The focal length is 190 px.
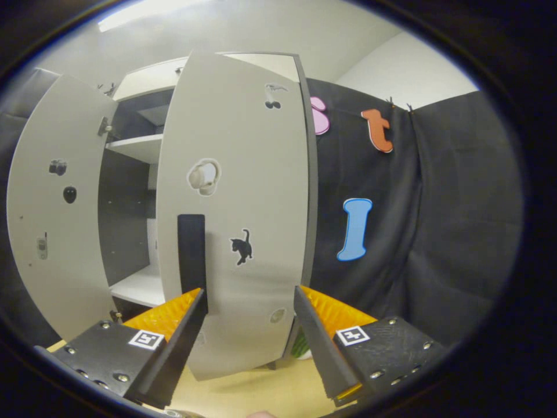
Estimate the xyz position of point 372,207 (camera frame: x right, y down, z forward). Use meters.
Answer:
(0.449, -0.010, 0.805)

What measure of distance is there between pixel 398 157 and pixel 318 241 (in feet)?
2.148

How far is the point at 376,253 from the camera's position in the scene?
2.754ft

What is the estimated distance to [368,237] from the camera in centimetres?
82.1

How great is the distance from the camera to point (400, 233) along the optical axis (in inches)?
33.15

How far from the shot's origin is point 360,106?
755 mm

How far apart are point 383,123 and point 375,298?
1.090m

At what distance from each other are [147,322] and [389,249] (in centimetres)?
104.2

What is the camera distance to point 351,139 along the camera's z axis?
75.9cm

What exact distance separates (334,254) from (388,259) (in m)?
0.359

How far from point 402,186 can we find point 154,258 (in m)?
1.235

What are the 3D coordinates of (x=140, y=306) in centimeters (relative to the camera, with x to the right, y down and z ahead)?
(-42.0, 35.6, 38.9)

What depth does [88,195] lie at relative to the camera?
27.1cm

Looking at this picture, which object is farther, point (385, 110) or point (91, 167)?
point (385, 110)

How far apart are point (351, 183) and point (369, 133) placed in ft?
1.035

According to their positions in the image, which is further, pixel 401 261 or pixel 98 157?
pixel 401 261

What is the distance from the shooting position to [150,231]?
61.1cm

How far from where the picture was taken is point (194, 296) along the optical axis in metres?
0.121

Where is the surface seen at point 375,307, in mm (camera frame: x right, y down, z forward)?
(638, 677, 901)

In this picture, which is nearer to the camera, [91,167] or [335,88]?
[91,167]

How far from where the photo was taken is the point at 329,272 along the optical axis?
0.813 metres
